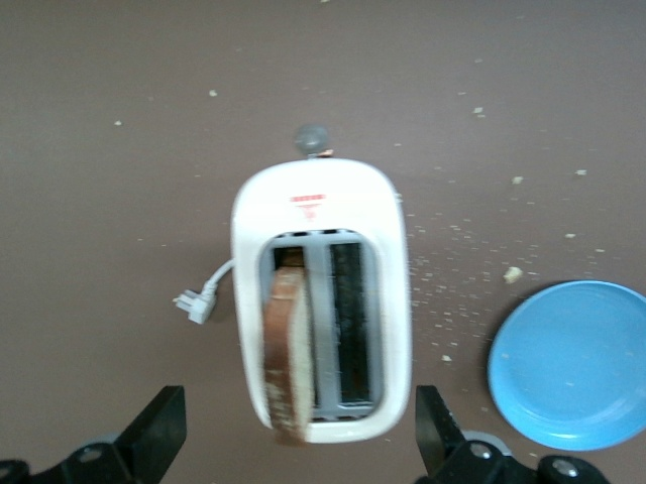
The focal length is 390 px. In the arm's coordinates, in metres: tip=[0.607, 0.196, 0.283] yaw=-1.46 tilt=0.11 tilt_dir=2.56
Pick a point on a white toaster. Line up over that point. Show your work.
White toaster: pixel (389, 232)
Going straight down, the gripper lands at: (324, 300)
Gap right in the image ≈ 0.048 m
Gap up in the image ≈ 0.050 m
Image right, in the arm's axes = (cos(yaw), sin(yaw)) = (cos(-1.46), sin(-1.46)) = (0.111, -0.994)
Image up, in the arm's axes = (-sin(yaw), cos(yaw)) = (0.994, 0.111)
Move = gap right * image right + gap up * image up = 0.048 * (0.111, -0.994) + 0.050 * (0.994, 0.111) = (0.055, -0.042) m
Goal = tip + move = (0.607, 0.196) + (0.055, -0.042) = (0.662, 0.154) m
Distance to move = sqrt(0.055^2 + (-0.042)^2) = 0.069 m
Lined up already (within 0.02 m)? 0.069 >= 0.02, so no
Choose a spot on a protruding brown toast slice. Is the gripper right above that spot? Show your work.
Protruding brown toast slice: pixel (288, 353)
Going straight down, the gripper lands at: (324, 300)
Gap right in the image ≈ -0.015 m
Gap up in the image ≈ -0.008 m
Image right, in the arm's axes = (cos(yaw), sin(yaw)) = (cos(-1.46), sin(-1.46)) = (0.111, -0.994)
Image up, in the arm's axes = (-sin(yaw), cos(yaw)) = (0.994, 0.111)
Move = gap right * image right + gap up * image up = -0.015 * (0.111, -0.994) + (-0.008) * (0.994, 0.111) = (-0.010, 0.014) m
Goal = tip + move = (0.607, 0.196) + (-0.010, 0.014) = (0.597, 0.210) m
Distance to move = sqrt((-0.010)^2 + 0.014^2) = 0.017 m
Lined up (within 0.02 m)? 0.017 < 0.02, so yes
